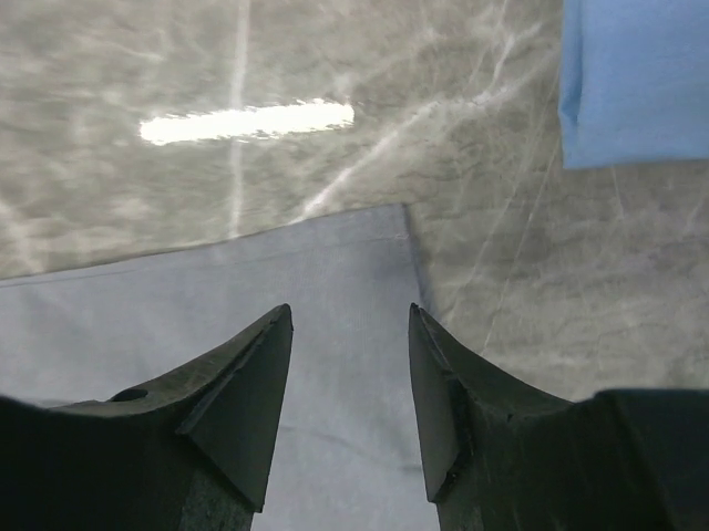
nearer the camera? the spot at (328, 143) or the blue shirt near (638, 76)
The closer one is the blue shirt near (638, 76).

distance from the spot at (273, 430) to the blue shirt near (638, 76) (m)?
~0.147m

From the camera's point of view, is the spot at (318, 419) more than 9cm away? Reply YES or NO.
YES.

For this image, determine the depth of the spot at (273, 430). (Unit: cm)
Estimated at 12.2cm.

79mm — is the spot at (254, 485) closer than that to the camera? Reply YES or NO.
NO.

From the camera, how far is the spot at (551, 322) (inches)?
I'd say 7.1in.

